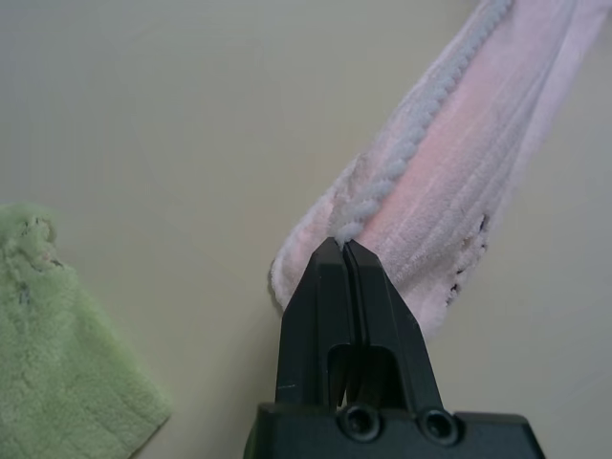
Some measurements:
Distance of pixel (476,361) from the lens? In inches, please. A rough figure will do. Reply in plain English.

The distance between the lens and pixel (476,361) is 7 inches.

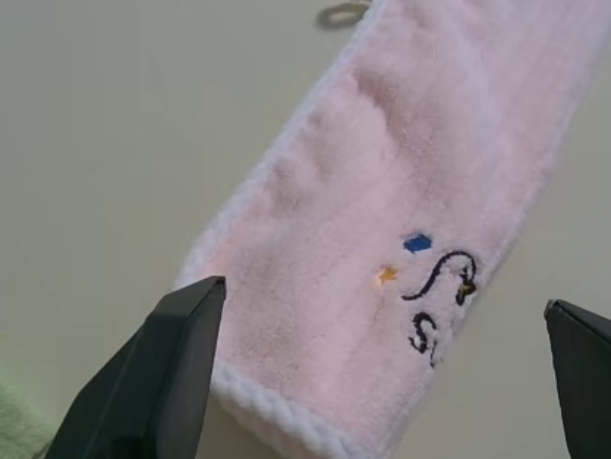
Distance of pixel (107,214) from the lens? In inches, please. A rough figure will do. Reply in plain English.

The distance between the lens and pixel (107,214) is 10 inches.

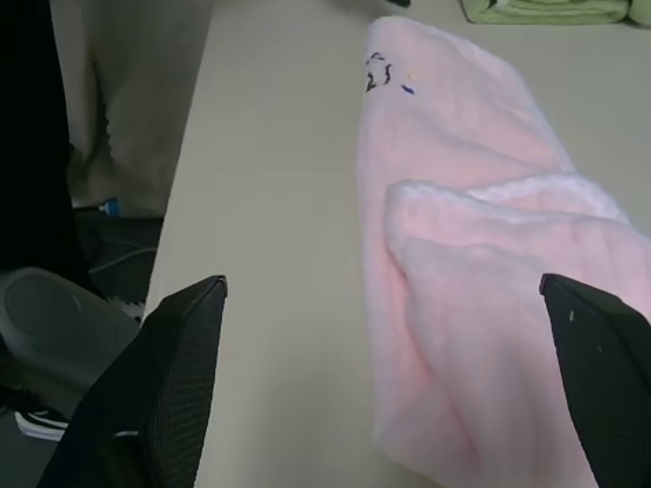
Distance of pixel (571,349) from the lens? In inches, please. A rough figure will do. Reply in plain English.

The distance between the lens and pixel (571,349) is 4 inches.

